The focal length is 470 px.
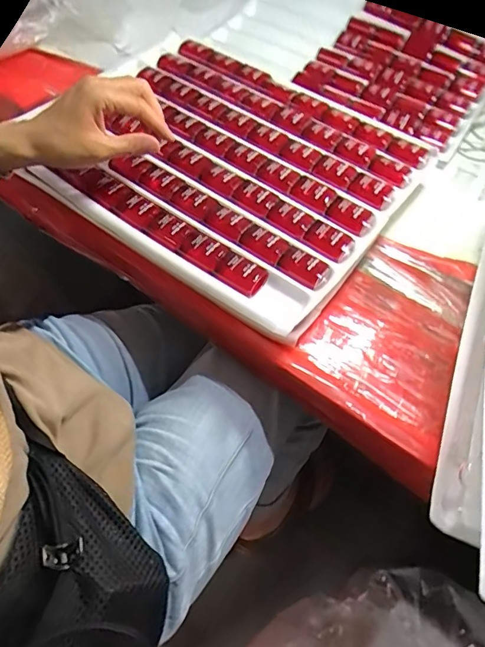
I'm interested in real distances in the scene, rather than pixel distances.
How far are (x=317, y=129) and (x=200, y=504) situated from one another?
15.96 inches

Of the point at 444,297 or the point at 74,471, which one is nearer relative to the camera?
the point at 74,471

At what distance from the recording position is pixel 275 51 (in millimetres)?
749

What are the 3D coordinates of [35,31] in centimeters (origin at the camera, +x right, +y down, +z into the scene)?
(-25.0, -35.1, 56.1)

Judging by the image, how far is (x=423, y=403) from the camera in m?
0.40

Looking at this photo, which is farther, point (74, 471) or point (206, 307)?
point (206, 307)

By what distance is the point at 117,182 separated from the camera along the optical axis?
465mm

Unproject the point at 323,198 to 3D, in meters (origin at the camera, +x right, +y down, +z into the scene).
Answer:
(0.082, -0.127, 0.472)

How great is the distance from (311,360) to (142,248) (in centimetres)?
19.2

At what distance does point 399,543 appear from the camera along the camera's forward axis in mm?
769

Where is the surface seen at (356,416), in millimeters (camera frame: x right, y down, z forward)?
(93, 76, 379)

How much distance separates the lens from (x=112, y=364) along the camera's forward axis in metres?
0.50

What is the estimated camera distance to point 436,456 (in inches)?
14.32

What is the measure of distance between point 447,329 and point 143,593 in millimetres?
338

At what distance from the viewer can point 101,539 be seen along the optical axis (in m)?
0.29

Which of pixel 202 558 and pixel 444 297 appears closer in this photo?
pixel 202 558

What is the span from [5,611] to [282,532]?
686mm

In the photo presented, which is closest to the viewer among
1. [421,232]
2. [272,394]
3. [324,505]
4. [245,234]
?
[245,234]

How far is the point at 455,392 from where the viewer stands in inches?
15.58

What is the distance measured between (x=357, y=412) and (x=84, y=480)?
21.2 cm

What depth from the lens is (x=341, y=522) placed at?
0.82 metres

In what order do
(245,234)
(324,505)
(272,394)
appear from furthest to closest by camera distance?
(324,505), (272,394), (245,234)

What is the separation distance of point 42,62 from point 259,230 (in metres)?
0.47
